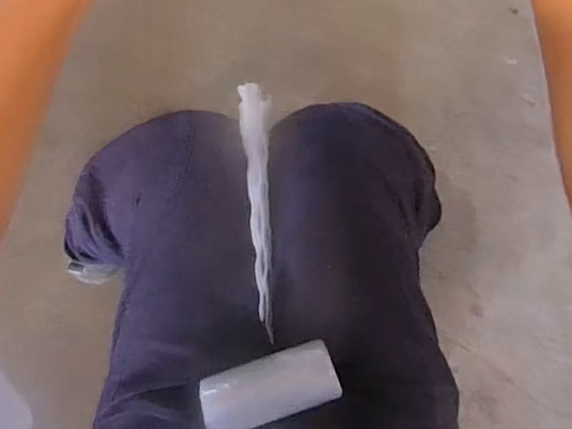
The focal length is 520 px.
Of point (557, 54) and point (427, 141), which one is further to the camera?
point (427, 141)

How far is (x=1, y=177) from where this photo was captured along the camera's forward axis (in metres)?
0.285

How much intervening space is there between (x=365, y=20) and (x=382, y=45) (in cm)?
4.7

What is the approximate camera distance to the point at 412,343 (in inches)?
16.17

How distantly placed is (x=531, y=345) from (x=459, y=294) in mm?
142

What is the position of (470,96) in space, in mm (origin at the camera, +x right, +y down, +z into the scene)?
(287, -185, 821)

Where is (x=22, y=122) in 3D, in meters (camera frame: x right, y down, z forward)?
(-0.150, -0.053, 0.285)

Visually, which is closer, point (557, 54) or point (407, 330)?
point (557, 54)

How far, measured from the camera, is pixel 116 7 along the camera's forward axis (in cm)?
81.0

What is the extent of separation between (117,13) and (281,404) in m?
0.688

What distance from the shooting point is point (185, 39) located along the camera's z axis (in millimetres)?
831

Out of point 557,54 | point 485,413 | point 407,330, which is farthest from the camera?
point 485,413

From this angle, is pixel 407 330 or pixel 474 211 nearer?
pixel 407 330

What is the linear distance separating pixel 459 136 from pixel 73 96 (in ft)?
2.078

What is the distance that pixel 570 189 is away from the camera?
0.969 ft

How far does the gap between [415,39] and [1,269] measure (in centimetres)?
75.0

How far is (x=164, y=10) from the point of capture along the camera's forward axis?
2.682ft

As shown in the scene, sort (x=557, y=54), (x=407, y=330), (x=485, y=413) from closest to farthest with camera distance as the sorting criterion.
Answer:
(x=557, y=54) < (x=407, y=330) < (x=485, y=413)

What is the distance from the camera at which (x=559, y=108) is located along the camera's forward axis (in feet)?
0.932

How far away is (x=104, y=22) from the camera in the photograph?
2.673 ft

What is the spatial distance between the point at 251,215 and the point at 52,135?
0.588m

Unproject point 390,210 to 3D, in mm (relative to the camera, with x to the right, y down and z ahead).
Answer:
(79, -4, 398)

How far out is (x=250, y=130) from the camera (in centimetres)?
37.2
